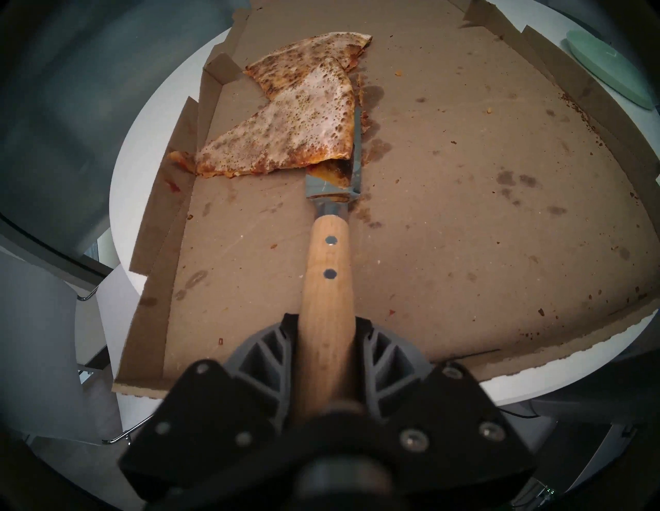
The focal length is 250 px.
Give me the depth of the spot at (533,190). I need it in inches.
7
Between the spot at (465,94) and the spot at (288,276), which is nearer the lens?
spot at (288,276)
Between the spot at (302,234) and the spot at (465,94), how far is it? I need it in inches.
9
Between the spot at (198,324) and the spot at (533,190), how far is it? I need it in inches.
11
